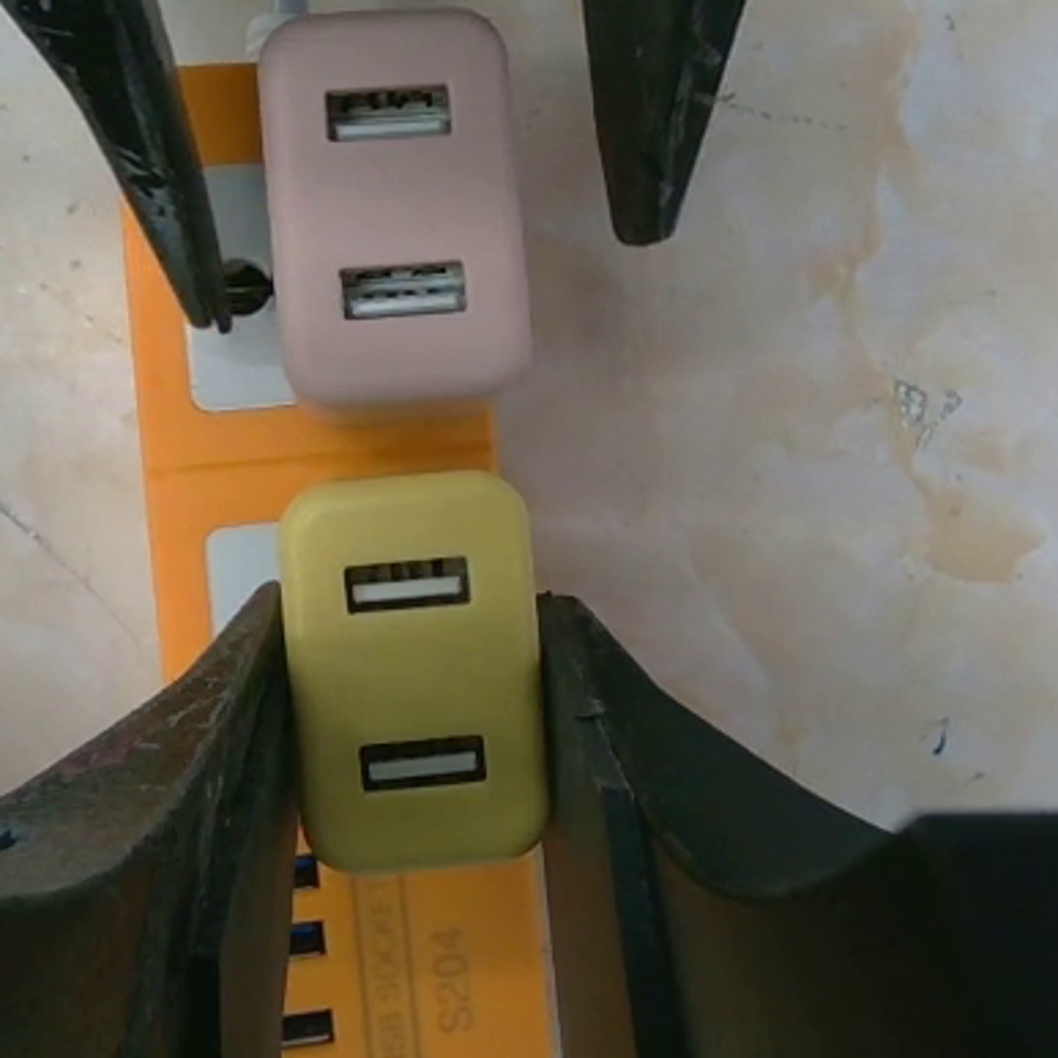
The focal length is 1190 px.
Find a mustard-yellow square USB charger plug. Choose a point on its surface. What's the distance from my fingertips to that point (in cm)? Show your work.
Where the fingertips would meet: at (434, 625), depth ≈ 14.9 cm
Mustard-yellow square USB charger plug: at (408, 714), depth ≈ 11.8 cm
Ahead = object depth - fingertip depth = 11.8 - 14.9 = -3.1 cm
Right of the fingertips ≈ -0.2 cm
Down from the fingertips ≈ 0.5 cm
Straight-line distance = √(ahead² + right² + down²) = √((-3.1)² + (-0.2)² + 0.5²) = 3.1 cm
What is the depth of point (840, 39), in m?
0.206
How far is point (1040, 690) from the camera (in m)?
0.205
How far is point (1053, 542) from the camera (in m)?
0.206
